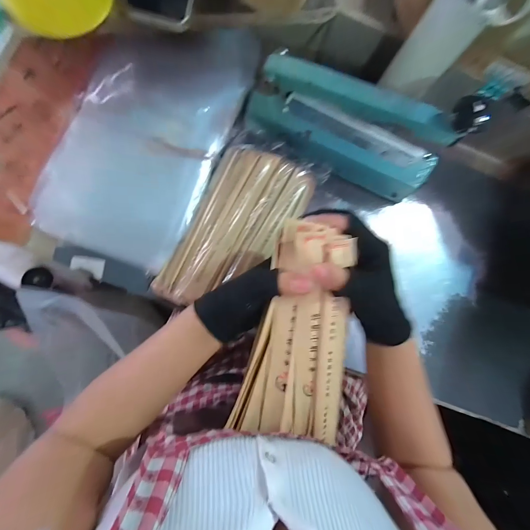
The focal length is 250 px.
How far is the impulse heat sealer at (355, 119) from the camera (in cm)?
37.2
